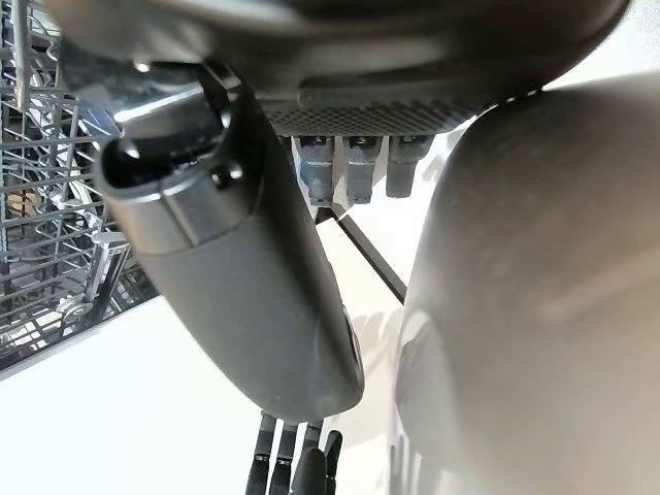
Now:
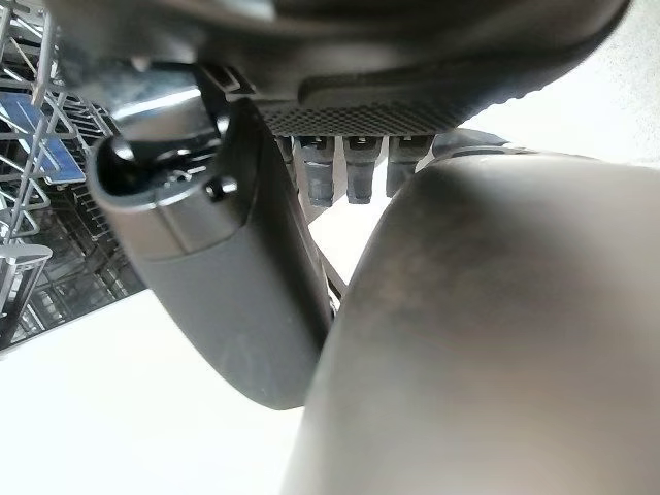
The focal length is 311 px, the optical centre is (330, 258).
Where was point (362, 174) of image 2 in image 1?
on the gripper
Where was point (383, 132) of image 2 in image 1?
on the gripper
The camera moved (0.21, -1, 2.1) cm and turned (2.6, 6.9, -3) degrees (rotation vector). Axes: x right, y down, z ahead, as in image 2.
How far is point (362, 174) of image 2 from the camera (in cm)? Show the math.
In image 1: it moves with the camera, so can't triangulate
Depth ≈ 14.4 cm
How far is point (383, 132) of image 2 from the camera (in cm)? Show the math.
In image 1: it moves with the camera, so can't triangulate
Depth ≈ 8.8 cm
